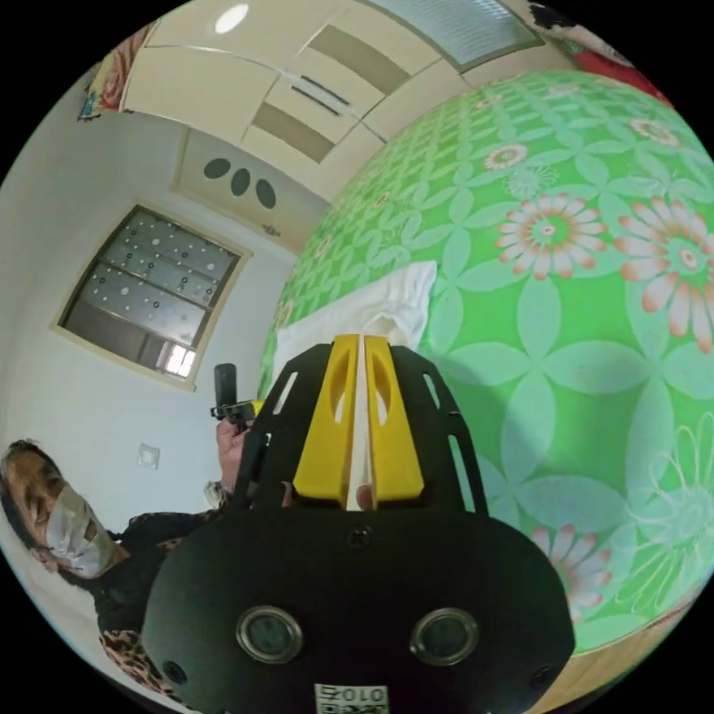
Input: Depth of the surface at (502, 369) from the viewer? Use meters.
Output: 0.133 m
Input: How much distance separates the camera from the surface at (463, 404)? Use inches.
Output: 5.8 in
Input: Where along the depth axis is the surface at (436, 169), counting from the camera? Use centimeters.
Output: 28.5 cm
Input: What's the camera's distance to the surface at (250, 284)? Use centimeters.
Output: 207.7 cm
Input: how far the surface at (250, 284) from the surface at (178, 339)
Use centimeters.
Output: 86.5 cm
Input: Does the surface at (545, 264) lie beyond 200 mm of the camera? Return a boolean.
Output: false
